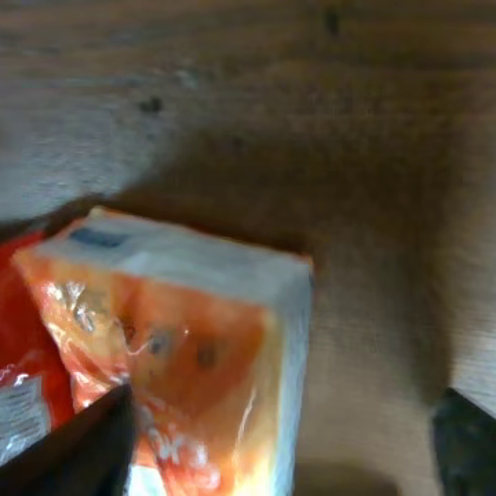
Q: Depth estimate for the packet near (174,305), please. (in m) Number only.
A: 0.080
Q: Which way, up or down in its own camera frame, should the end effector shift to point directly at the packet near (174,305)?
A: up
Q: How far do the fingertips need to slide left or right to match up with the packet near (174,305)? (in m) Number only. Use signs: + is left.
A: 0.019
